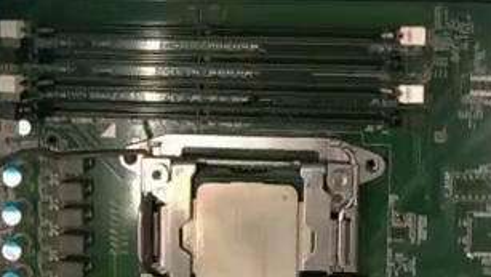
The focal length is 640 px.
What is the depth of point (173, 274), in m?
0.244
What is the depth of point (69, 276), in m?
0.248
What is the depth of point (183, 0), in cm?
24.9
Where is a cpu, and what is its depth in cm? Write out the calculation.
Pixel: (248, 239)
Edge pixels: (183, 234), (298, 245)
Apparent span = sqrt((298 - 183)^2 + (245 - 234)^2) = 116 px
Real span ≈ 4.4 cm
Depth = focal length * real span / apparent span = 640 * 4.4 / 116 = 24.3 cm
